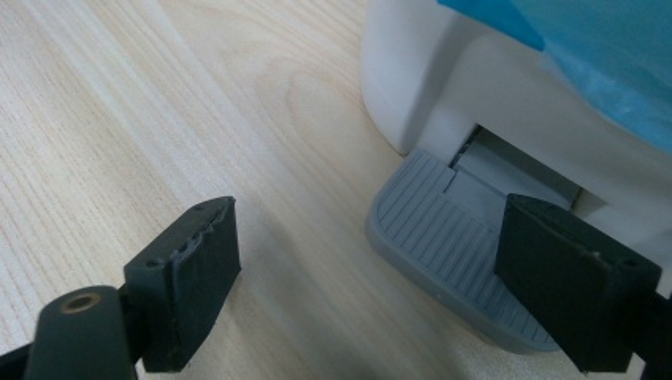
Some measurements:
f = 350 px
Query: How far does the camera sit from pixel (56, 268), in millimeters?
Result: 100
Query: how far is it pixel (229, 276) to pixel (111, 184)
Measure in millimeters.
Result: 62
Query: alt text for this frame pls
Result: Gripper near a white bin's grey pedal
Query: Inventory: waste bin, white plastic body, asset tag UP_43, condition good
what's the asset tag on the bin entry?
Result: The asset tag is UP_43.
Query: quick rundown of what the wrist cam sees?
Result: Two black gripper fingers frame the view over a pale wood-grain surface. On the right is the base of a white bin with a grey ribbed pedal, partly hidden by one finger. Blue plastic, likely a liner, hangs over the bin at the top right.
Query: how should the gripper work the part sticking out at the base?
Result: Press straight down on the ribbed top with closed fingers, and don't pull or twist it sideways.
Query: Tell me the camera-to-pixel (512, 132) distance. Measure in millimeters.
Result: 98
